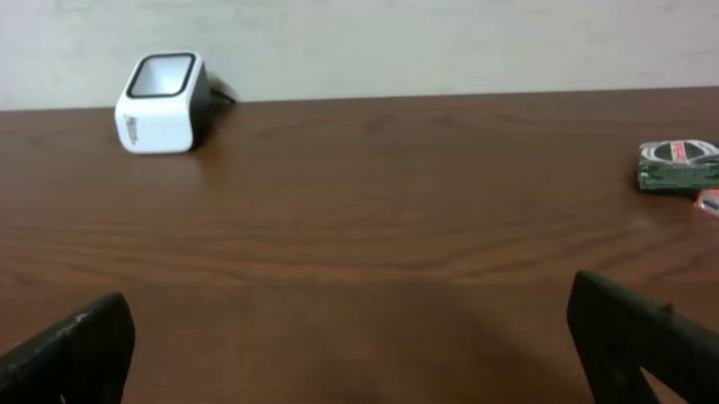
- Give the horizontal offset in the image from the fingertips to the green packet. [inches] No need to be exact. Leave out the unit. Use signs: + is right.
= +12
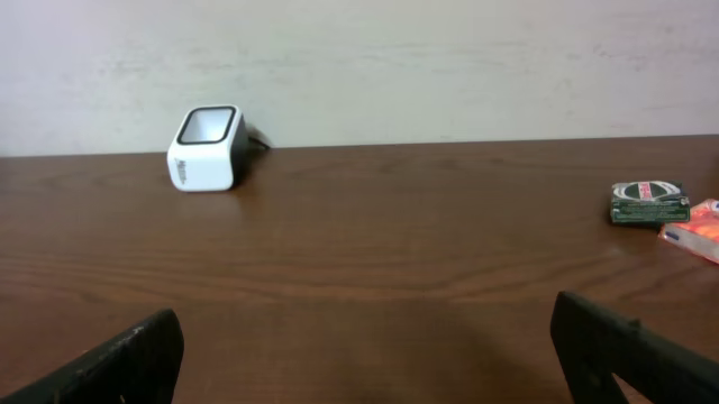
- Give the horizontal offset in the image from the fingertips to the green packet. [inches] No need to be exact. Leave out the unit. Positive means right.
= +12
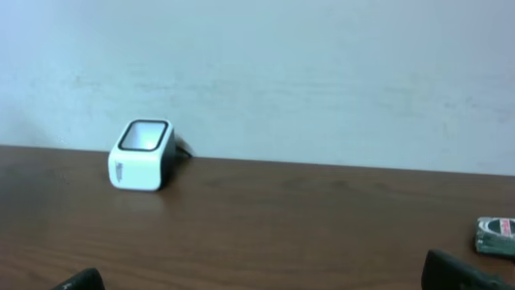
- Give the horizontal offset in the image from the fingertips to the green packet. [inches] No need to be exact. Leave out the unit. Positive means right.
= +12
